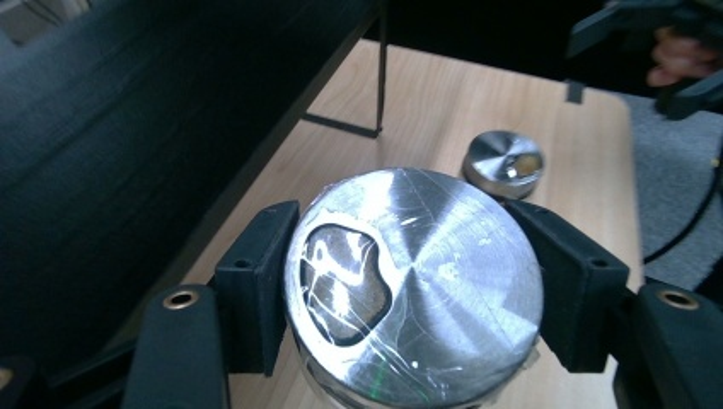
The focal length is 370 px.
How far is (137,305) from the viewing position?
184 mm

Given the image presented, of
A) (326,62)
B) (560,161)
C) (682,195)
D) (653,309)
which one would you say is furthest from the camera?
(682,195)

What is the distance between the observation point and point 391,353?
0.235 ft

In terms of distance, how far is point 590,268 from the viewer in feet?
0.235

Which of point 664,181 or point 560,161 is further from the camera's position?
point 664,181

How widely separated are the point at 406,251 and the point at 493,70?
69.2 cm

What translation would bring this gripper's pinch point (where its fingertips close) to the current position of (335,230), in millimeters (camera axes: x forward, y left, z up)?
(-29, 16, 2)

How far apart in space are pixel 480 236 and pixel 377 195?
2.5 cm

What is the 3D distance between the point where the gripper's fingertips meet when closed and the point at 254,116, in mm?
199

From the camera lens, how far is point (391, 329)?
0.242 ft

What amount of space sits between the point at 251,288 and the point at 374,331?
0.084ft

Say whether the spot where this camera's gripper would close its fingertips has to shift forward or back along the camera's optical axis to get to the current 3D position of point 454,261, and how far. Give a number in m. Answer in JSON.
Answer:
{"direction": "back", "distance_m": 0.034}

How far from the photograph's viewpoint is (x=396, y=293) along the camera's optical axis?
7.7 cm

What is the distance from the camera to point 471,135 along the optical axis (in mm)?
568

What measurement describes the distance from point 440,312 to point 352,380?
0.071 feet

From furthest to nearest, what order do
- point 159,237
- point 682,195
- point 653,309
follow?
point 682,195 > point 159,237 > point 653,309

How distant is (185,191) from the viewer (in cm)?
22.9

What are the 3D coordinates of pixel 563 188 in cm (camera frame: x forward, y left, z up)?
(50.3, -27.5, 2.3)

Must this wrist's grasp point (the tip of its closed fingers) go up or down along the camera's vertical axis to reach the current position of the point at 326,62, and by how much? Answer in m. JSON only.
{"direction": "up", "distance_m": 0.133}

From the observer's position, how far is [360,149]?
0.546 meters

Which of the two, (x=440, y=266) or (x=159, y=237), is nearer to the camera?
(x=440, y=266)

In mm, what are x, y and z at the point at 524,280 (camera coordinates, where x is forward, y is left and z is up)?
(78, -34, -16)

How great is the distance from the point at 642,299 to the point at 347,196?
0.062 meters

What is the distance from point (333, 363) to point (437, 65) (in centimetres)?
69.1

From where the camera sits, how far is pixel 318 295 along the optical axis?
7.8 centimetres

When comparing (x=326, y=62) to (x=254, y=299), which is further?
(x=326, y=62)

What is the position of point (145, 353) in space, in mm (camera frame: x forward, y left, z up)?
(56, 33, -23)
